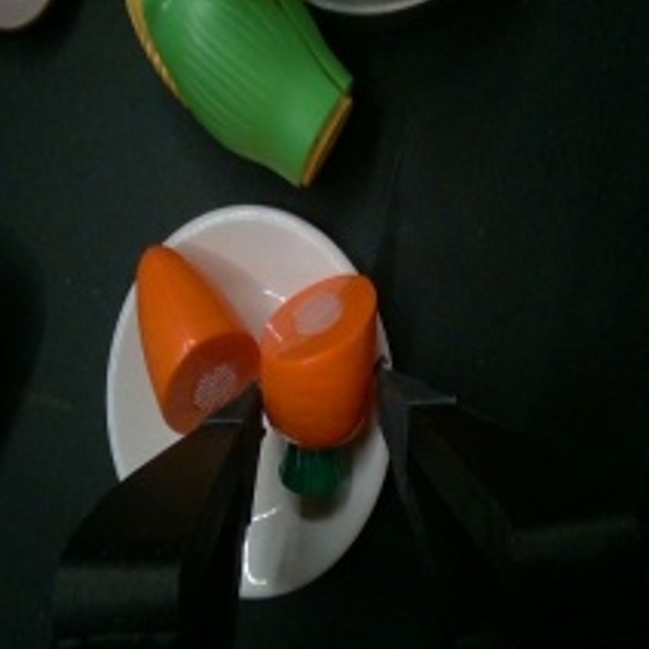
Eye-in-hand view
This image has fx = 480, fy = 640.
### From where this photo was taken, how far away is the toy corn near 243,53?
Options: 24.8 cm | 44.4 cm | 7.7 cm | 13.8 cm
13.8 cm

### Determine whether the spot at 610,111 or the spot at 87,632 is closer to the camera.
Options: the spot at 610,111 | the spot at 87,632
the spot at 87,632

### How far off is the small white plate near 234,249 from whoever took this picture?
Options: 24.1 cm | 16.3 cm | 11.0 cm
16.3 cm

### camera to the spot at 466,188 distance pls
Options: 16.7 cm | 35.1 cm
16.7 cm

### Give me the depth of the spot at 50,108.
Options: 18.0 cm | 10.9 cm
18.0 cm

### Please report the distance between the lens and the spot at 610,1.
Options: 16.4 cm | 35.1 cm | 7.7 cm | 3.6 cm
16.4 cm

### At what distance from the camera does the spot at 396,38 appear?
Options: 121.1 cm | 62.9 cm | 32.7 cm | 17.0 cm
17.0 cm

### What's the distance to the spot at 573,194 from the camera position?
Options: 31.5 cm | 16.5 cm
16.5 cm

